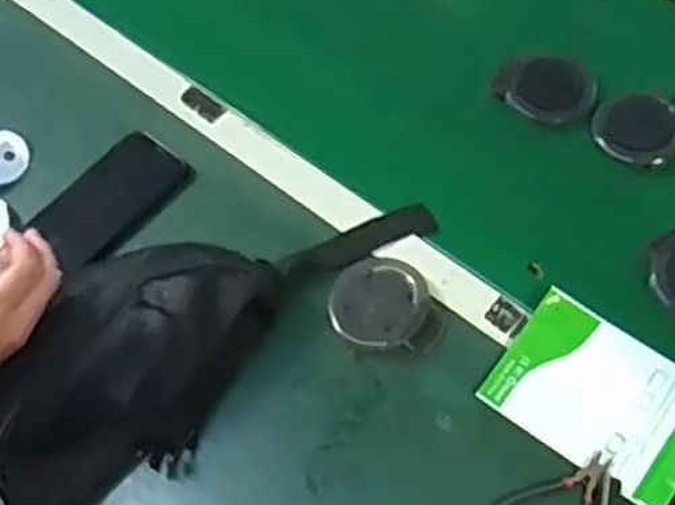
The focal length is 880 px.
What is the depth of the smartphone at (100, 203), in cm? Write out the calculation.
Edge pixels: (61, 270), (184, 161)
True size parallel to the image plane ≈ 15.8 cm
Apparent size = sqrt((184 - 61)^2 + (270 - 161)^2) = 164 px
Depth = focal length * true size / apparent size = 880 * 15.8 / 164 = 84.8 cm
